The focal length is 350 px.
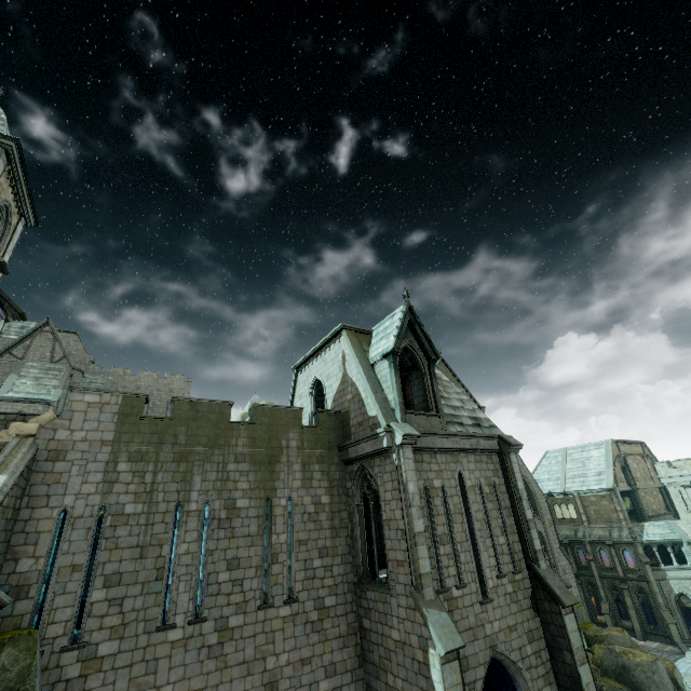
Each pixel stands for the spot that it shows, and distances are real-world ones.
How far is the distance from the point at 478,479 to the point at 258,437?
994 centimetres

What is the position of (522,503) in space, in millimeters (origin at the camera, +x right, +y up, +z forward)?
(8007, -7175, 15672)

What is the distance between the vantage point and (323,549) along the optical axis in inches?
556

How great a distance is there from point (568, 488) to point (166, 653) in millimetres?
50983

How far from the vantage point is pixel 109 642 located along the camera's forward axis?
9.95 meters

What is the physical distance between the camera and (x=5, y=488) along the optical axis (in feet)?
28.7

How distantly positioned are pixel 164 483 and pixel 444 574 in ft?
34.8

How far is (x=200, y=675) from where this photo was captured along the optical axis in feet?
34.6

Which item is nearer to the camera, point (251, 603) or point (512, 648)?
point (251, 603)

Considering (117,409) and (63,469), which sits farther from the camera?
(117,409)

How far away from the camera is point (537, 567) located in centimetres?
1459

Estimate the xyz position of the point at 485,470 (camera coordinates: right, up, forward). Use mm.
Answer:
(6481, -5781, 16016)

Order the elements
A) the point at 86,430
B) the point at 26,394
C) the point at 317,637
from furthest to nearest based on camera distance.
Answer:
the point at 26,394 → the point at 317,637 → the point at 86,430

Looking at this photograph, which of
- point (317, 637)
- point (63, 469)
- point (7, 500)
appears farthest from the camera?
point (317, 637)

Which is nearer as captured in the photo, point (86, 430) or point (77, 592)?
point (77, 592)

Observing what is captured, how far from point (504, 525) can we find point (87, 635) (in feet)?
50.4

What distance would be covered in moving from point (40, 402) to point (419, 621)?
4019 centimetres

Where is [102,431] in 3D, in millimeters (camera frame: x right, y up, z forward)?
(-8379, -2954, 11891)

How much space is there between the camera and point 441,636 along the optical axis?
1044 cm

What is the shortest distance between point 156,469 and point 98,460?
5.78 ft

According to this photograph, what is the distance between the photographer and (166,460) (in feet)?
41.1

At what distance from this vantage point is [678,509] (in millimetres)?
38750

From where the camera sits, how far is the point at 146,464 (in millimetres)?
12156
